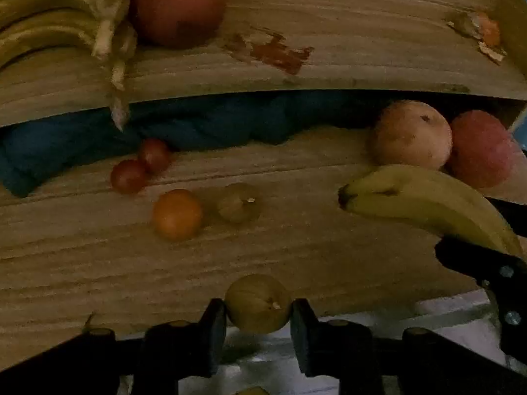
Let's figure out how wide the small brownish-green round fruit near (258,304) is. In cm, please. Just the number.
2.8
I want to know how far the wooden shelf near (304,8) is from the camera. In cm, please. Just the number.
27.7
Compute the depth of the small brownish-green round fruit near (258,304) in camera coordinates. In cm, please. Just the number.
14.7
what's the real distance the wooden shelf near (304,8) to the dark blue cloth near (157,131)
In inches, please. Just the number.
6.6
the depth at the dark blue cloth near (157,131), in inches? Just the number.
10.0
